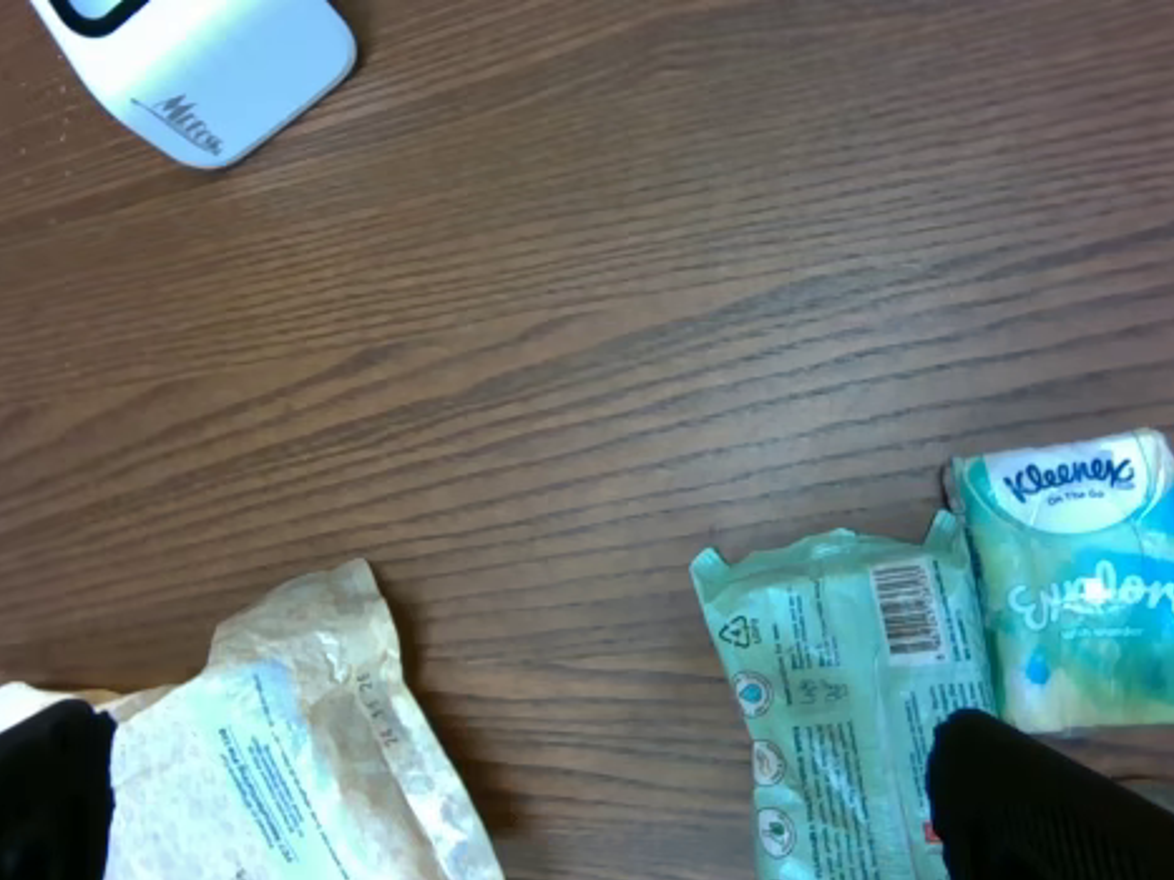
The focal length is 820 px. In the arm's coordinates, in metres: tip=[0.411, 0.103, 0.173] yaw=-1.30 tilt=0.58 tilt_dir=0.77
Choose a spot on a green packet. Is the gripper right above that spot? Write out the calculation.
Green packet: at (840, 614)
Spot straight below the gripper: (700, 603)
Offset right in the image ~ 0.040 m
Offset up in the image ~ -0.001 m
Image right, in the arm's axes = (cos(yaw), sin(yaw)) = (cos(-1.30), sin(-1.30)) = (0.267, -0.964)
Image up, in the arm's axes = (-sin(yaw), cos(yaw)) = (0.964, 0.267)
Move = offset right * image right + offset up * image up = 0.040 * (0.267, -0.964) + (-0.001) * (0.964, 0.267) = (0.010, -0.039) m
Goal = tip + move = (0.411, 0.103) + (0.010, -0.039) = (0.421, 0.064) m
Length of the move = sqrt(0.010**2 + (-0.039)**2) = 0.040 m
Lined up (within 0.02 m)? 0.040 >= 0.02, so no
